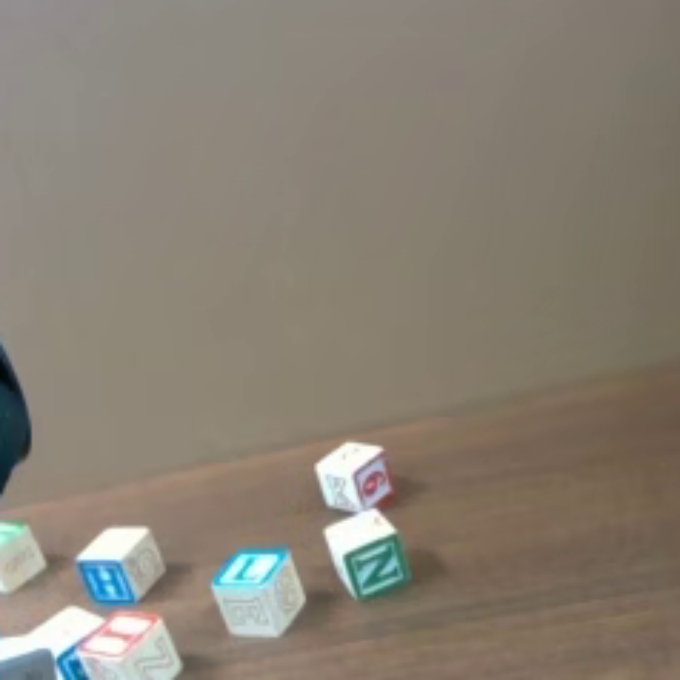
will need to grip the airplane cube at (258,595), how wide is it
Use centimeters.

3.8

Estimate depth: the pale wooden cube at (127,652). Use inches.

16.1

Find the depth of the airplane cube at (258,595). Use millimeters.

436

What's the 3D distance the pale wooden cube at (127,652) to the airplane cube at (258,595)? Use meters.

0.063

